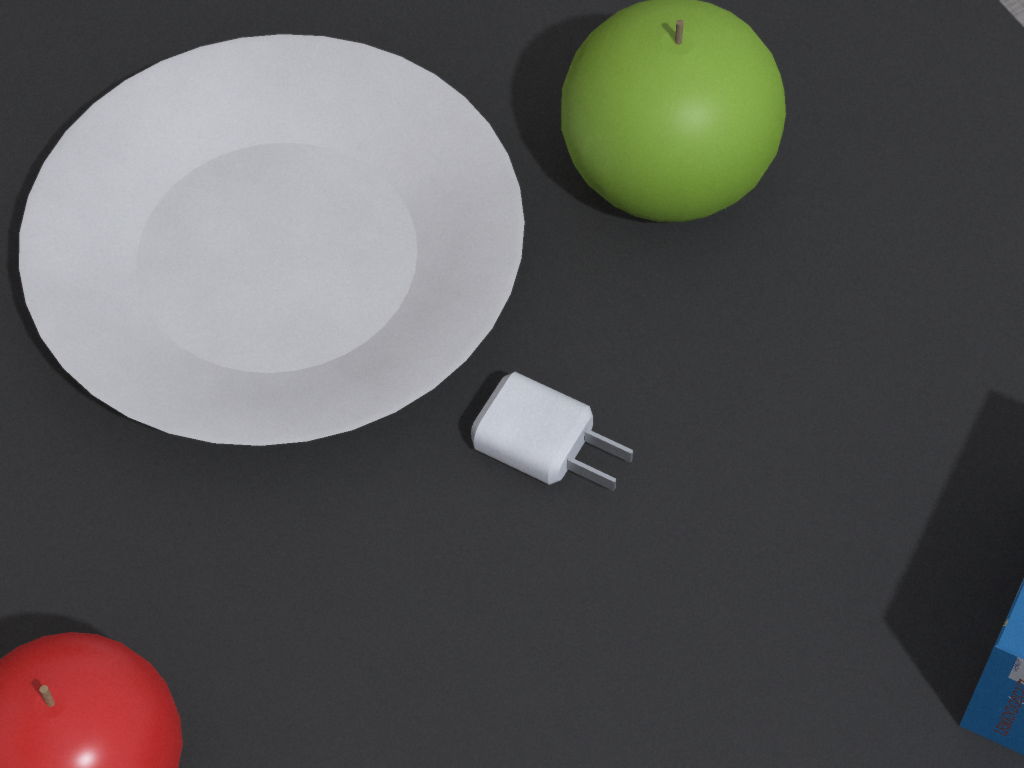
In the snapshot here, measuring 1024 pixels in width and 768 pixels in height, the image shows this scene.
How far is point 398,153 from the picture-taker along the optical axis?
0.798 metres

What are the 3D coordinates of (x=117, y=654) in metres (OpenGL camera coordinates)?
(-0.120, -0.082, -0.643)

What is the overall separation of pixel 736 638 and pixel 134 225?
0.272m

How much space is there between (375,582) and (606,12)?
0.873ft

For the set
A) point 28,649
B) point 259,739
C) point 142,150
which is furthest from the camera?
point 142,150

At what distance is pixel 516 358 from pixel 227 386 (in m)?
0.103

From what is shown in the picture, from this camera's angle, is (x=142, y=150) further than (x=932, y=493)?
Yes

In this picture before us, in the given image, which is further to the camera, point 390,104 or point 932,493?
point 390,104

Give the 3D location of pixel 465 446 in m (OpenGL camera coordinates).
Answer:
(-0.016, -0.022, -0.741)

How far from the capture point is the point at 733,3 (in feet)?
2.778

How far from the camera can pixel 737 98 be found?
736mm

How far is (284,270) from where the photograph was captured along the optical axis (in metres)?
0.776

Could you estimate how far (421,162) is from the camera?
794 mm

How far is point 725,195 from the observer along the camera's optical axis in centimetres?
75.4

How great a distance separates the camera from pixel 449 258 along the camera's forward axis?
2.530 feet

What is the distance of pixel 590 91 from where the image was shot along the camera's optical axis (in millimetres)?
744

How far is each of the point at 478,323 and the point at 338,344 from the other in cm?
5.3
